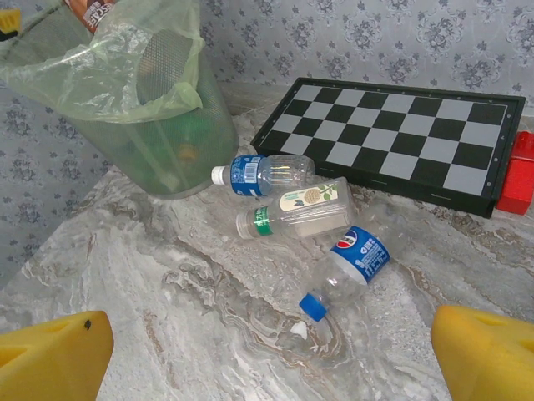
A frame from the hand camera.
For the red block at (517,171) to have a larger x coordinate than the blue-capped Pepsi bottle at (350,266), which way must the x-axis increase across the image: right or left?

right

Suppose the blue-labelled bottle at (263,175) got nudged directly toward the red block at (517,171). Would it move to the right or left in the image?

right

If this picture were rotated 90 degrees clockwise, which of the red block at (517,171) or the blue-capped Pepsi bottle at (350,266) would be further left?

the blue-capped Pepsi bottle

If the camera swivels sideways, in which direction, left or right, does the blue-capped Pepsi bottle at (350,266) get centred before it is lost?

right

